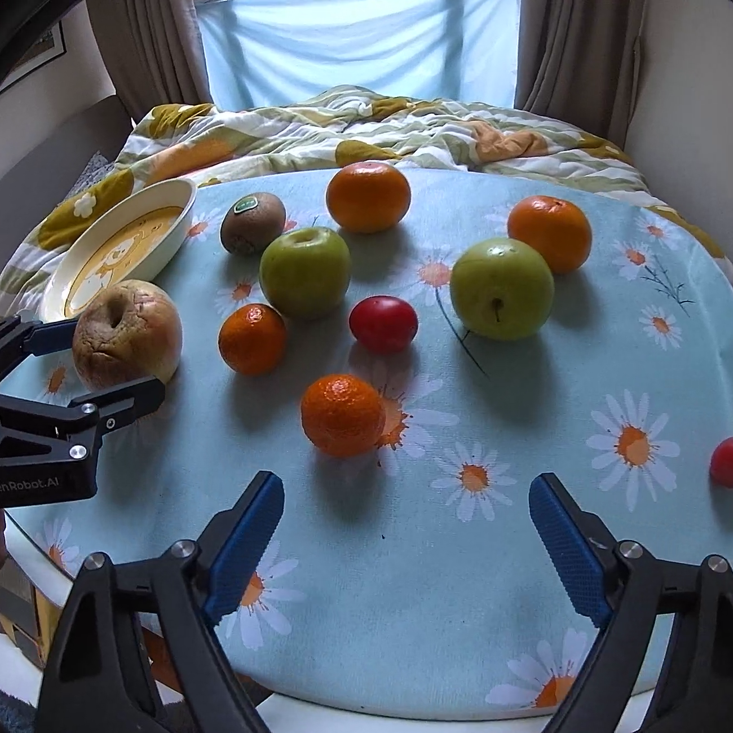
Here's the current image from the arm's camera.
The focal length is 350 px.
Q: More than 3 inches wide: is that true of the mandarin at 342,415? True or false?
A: false
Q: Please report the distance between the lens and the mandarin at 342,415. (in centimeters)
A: About 13.3 centimeters.
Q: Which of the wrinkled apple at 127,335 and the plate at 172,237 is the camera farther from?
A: The plate is farther.
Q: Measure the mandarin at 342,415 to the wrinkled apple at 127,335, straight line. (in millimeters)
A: approx 120 millimeters
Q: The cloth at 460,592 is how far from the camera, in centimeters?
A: It's roughly 12.4 centimeters from the lens.
